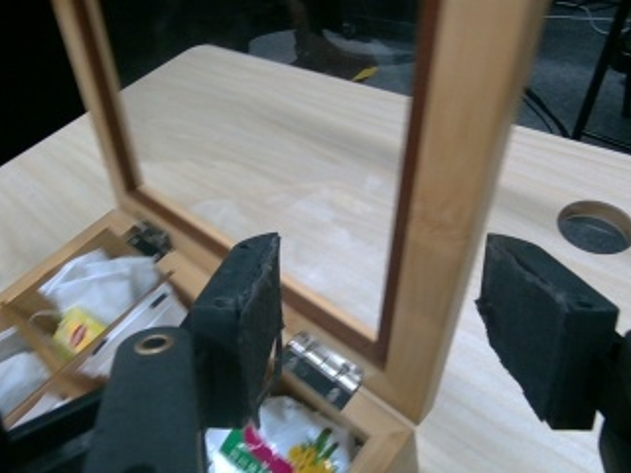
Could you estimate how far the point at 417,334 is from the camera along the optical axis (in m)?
0.14

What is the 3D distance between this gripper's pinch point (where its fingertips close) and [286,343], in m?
0.10

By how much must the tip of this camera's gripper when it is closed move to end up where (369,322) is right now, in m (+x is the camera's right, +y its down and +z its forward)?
(0.006, 0.029, 0.063)

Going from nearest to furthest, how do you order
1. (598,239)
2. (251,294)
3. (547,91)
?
(251,294)
(598,239)
(547,91)

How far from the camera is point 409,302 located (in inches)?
5.35

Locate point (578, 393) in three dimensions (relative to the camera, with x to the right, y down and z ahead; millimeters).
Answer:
(45, 27, 70)

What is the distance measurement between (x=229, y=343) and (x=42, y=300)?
25.0 cm

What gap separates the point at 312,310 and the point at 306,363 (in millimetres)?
24

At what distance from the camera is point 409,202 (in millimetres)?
119

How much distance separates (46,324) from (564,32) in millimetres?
1931

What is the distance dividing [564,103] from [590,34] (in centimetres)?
47.0

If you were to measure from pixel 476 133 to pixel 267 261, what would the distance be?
5.8 cm

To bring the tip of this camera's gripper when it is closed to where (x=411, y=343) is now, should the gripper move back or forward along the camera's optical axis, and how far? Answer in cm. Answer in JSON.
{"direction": "forward", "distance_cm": 3.3}

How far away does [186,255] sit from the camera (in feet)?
0.79

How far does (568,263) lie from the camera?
273 millimetres

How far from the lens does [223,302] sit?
6.1 centimetres

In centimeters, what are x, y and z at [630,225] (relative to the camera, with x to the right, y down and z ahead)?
(22.1, -0.8, 28.5)

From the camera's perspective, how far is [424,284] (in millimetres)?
128

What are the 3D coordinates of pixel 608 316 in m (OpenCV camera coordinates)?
(0.047, 0.013, 0.065)

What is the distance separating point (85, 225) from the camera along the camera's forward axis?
1.310 ft

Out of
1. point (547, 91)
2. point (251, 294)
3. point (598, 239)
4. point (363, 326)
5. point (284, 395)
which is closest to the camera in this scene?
point (251, 294)

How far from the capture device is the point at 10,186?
46.7cm

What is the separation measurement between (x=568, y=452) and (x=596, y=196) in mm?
188

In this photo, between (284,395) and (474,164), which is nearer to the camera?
(474,164)

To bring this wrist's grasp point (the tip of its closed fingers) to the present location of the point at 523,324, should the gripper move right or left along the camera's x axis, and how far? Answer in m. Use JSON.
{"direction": "right", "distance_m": 0.022}

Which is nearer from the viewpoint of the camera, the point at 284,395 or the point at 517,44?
the point at 517,44

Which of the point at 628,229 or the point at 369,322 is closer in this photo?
the point at 369,322
